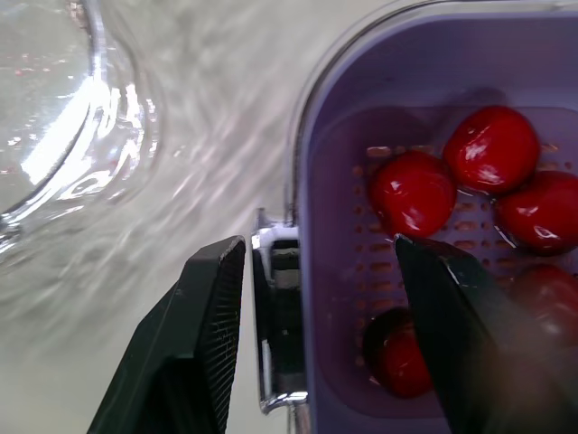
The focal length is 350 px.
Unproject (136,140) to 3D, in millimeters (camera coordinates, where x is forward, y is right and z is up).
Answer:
(153, -67, 33)

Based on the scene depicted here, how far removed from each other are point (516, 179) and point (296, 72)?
0.095 meters

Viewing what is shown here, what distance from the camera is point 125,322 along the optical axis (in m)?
0.159

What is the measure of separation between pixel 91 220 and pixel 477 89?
0.164m

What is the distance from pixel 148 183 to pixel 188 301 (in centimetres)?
9.9

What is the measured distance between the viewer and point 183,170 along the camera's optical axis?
0.153 meters

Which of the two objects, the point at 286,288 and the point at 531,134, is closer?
the point at 286,288

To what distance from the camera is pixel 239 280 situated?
0.098 m

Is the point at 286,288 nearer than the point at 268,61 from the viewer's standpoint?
Yes

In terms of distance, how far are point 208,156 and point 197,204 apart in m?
0.021

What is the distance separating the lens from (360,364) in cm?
13.8

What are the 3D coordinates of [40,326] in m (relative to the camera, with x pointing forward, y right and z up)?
(0.158, -0.113, -0.049)

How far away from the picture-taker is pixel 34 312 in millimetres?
158

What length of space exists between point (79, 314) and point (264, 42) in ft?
0.472

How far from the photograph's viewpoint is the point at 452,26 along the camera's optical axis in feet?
0.284

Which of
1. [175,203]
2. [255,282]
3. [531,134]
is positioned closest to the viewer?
[255,282]

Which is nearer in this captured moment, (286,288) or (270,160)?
(286,288)

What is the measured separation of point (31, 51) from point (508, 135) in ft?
0.629

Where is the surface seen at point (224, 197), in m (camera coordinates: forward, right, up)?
(0.156, -0.029, 0.009)

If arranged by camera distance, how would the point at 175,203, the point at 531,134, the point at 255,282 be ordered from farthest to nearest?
the point at 175,203 → the point at 531,134 → the point at 255,282

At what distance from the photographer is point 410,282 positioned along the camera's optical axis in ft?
0.320

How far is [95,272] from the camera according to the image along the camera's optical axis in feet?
0.513

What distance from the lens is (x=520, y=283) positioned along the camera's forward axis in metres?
0.134
